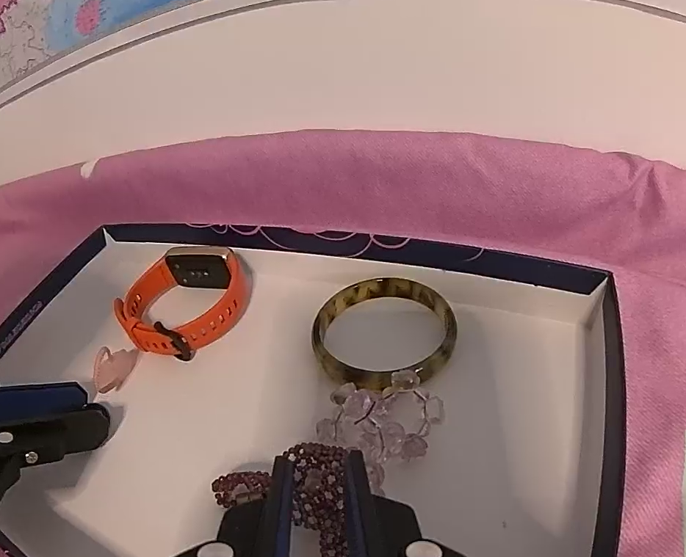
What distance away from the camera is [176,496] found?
0.480 ft

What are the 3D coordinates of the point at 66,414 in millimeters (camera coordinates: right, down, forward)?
(-112, 51, 152)

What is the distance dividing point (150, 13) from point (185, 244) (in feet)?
0.61

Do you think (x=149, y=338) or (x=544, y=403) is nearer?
(x=544, y=403)

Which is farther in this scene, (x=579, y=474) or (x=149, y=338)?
(x=149, y=338)

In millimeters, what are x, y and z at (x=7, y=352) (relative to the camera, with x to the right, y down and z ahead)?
(-196, 35, 208)

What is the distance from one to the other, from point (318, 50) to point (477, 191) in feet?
0.43

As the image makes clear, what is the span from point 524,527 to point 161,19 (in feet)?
1.20

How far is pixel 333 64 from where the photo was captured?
0.869 ft

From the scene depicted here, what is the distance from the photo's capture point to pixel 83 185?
368 mm

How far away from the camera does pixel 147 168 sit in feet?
1.12

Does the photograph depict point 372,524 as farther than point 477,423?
No

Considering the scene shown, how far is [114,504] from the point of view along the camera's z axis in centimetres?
14.5

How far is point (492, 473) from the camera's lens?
138 mm

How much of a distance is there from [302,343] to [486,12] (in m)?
0.21

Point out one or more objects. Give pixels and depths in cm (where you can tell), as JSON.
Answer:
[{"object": "purple bracelet", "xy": [311, 497]}, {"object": "pink cloth", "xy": [679, 365], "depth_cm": 15.6}]

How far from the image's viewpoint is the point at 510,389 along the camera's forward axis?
0.16m

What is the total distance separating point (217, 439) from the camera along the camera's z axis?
6.50 inches
